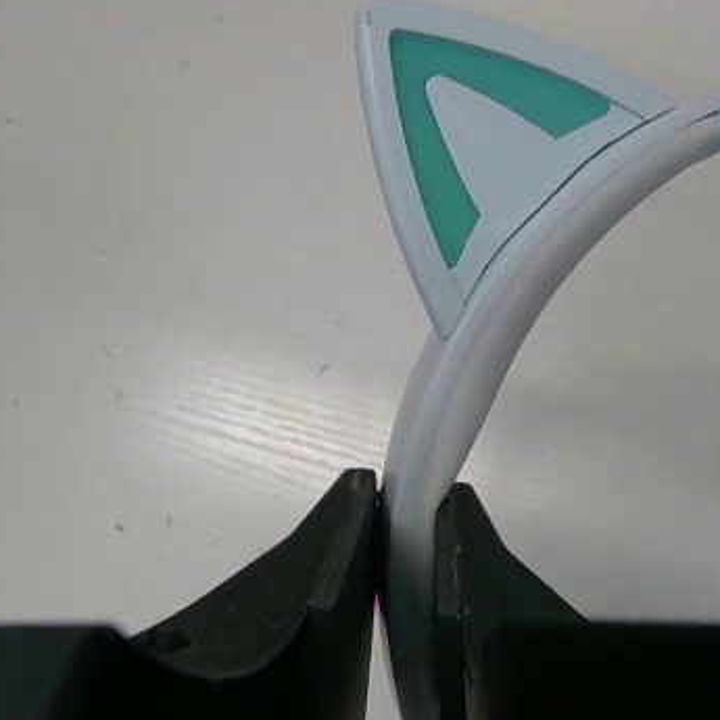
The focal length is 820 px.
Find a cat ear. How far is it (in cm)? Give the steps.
Pixel: (485, 113)
Edge pixels: (357, 20), (541, 202)
Size in the image = √((541 - 357)² + (202 - 20)²) = 259 px
Physical size ≈ 3.8 cm
Distance = focal length × physical size / size in the image = 820 × 3.8 / 259 = 12.0 cm
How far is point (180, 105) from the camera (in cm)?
45.7
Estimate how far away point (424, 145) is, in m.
0.121
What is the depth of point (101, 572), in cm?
41.7
